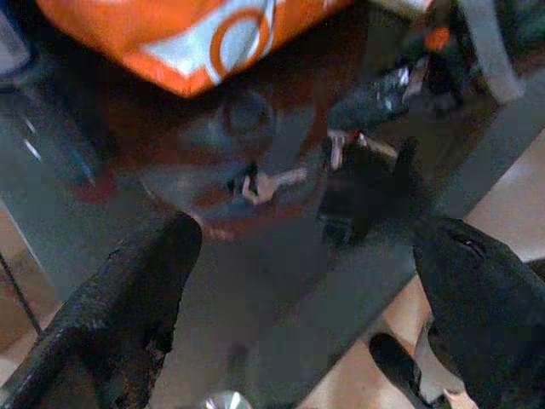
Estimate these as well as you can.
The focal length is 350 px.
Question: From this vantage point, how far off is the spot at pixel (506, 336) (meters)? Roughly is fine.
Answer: 0.06 meters

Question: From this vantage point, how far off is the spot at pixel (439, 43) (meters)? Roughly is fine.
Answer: 0.16 meters

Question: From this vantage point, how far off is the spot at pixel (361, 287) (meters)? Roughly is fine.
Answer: 0.19 meters

